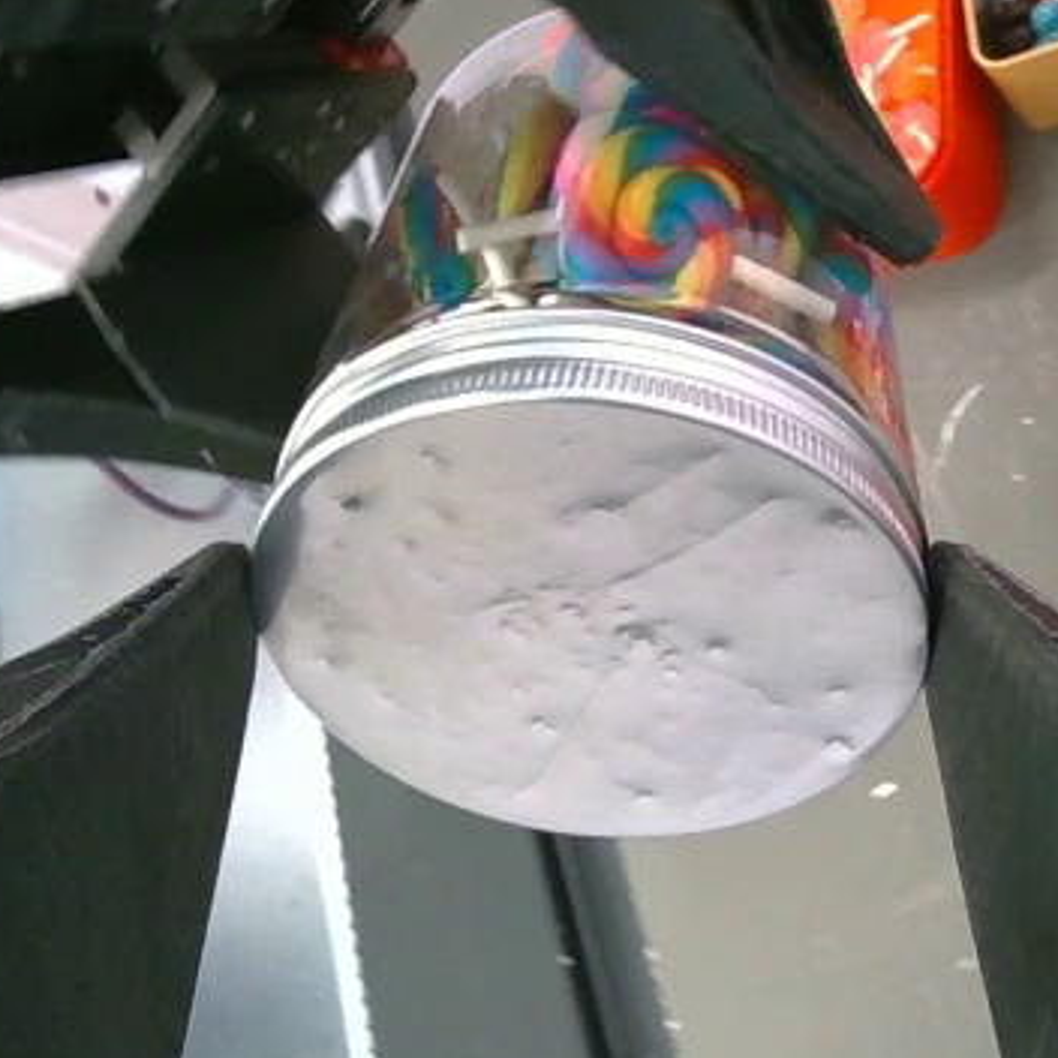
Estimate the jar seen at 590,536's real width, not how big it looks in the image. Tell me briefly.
The physical width of the jar seen at 590,536 comes out to 3.0 in.
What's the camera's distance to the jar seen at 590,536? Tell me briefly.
Seen from the camera, the jar seen at 590,536 lies at a depth of 5.2 in.
